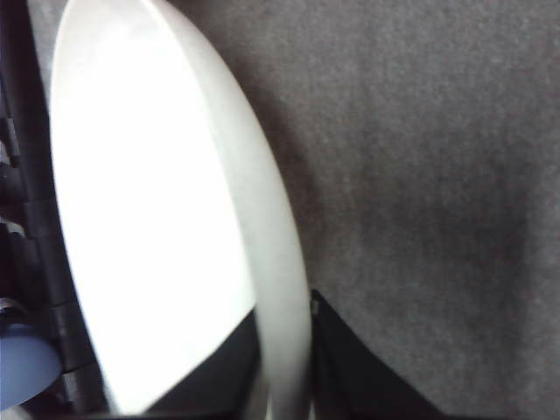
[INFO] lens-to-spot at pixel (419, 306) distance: 12.9 cm
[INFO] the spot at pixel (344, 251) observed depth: 14.2 cm
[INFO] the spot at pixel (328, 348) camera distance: 9.1 cm
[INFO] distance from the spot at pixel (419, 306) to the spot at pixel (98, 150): 17.9 cm
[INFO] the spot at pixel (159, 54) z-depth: 16.3 cm
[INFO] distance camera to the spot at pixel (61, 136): 21.2 cm
